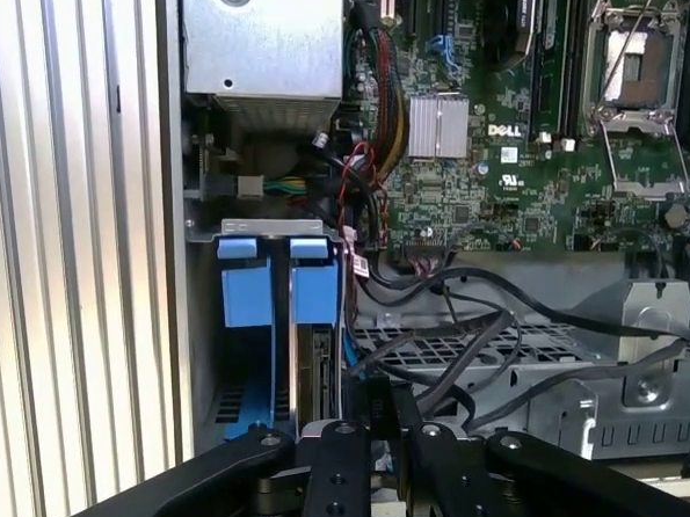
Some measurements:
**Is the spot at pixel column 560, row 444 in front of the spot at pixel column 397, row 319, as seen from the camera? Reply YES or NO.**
YES

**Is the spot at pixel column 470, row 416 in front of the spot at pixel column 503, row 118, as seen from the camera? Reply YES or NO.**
YES

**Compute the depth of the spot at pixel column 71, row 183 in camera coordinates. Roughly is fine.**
33 centimetres

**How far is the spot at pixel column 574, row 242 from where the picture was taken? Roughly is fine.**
37 centimetres

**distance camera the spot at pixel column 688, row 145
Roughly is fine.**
36 centimetres

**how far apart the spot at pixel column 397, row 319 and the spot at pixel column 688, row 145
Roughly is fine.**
27 centimetres

